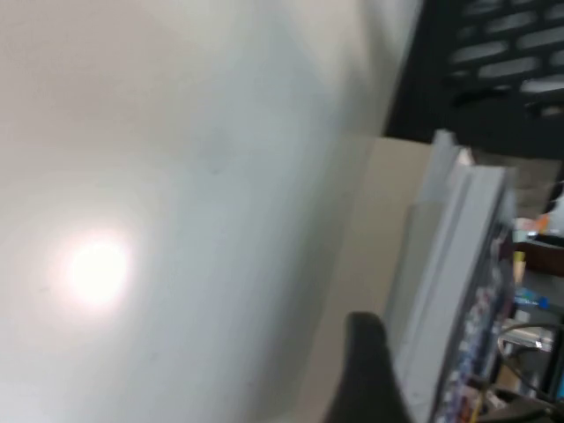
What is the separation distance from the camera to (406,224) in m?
0.256

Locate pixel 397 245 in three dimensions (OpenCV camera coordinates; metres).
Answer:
(0.058, 0.013, 0.261)

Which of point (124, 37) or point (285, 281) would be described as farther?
point (285, 281)

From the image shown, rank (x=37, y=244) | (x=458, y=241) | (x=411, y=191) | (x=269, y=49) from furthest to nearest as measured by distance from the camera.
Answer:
1. (x=411, y=191)
2. (x=458, y=241)
3. (x=269, y=49)
4. (x=37, y=244)

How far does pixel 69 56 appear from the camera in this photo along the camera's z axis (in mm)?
107

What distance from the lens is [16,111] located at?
0.099 metres

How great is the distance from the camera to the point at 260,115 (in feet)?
0.591

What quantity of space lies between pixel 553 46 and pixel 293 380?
8.15 inches

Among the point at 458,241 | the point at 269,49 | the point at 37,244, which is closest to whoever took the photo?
the point at 37,244

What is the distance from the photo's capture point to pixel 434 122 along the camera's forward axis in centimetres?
28.8

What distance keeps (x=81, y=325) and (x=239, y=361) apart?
86 millimetres

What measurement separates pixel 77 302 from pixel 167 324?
37 mm

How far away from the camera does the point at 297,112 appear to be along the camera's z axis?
205 millimetres

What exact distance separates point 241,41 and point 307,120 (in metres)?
0.060

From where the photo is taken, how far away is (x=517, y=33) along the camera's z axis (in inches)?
10.80

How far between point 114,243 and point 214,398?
8.4cm

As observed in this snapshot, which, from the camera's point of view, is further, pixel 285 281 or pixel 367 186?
pixel 367 186

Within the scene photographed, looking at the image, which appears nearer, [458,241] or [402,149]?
[458,241]

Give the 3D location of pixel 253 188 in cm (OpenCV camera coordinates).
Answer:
(-0.9, -1.1, 18.5)

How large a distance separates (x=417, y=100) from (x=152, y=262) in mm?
204

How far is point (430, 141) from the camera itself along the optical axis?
0.940 ft

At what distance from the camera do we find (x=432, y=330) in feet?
0.706

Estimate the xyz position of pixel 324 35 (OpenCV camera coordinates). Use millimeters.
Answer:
(18, -74, 215)
